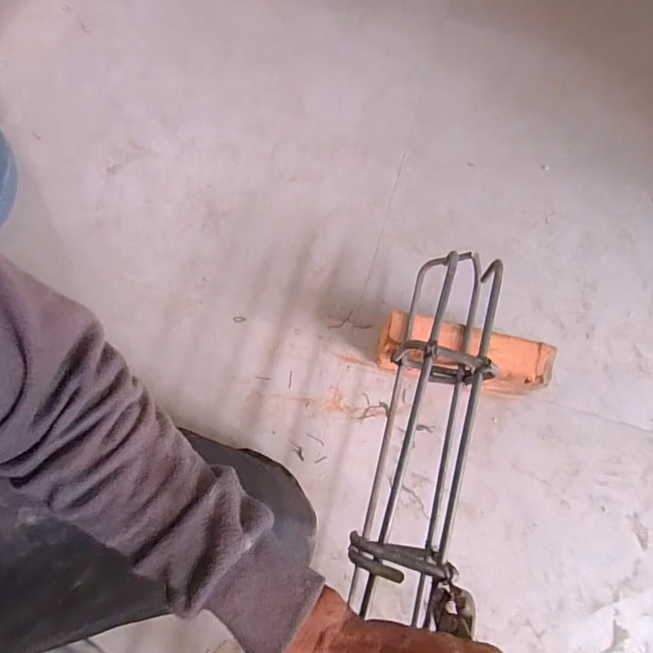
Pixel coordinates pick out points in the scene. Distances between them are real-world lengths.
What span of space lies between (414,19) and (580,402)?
0.660 meters

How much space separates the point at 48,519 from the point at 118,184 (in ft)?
1.651

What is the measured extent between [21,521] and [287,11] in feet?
2.781

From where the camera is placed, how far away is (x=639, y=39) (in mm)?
736

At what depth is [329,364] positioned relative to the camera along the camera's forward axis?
0.598m

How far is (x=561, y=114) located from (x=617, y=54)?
15.3 centimetres

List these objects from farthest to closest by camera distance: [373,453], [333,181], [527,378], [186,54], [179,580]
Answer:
[186,54], [333,181], [373,453], [527,378], [179,580]

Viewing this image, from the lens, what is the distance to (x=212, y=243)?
0.642 metres

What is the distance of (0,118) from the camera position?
2.248 feet

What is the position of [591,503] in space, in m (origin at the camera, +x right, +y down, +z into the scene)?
(0.325, 0.216, 0.550)

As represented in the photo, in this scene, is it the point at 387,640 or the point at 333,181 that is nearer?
the point at 387,640

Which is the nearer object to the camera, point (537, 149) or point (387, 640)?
point (387, 640)

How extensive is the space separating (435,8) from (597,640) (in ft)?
3.073

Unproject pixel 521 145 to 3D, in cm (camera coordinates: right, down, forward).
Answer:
(30.2, -28.1, 69.7)

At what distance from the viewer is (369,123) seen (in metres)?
0.699

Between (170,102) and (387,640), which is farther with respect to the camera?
(170,102)

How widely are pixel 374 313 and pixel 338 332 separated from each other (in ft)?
0.185

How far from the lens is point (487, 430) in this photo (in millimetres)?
573

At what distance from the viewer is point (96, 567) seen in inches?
13.02

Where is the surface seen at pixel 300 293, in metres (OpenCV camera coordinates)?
(-0.035, -0.045, 0.623)

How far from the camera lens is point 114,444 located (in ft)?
0.860

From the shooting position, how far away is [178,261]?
63.4cm

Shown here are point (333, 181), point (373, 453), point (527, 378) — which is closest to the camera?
point (527, 378)
